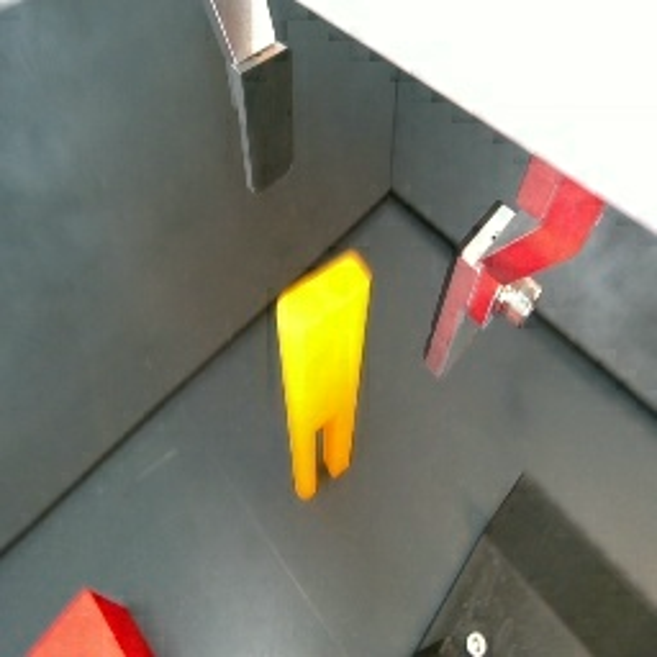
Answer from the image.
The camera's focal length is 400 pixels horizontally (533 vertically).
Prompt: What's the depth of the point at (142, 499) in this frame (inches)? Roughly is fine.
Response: 11 inches

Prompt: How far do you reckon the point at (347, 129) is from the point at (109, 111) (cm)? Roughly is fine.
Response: 20 centimetres

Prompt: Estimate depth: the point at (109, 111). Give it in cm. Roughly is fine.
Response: 27 centimetres

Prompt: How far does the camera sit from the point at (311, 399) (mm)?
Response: 191 millimetres

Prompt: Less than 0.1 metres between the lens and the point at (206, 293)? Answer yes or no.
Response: No

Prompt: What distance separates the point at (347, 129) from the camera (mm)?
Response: 369 millimetres

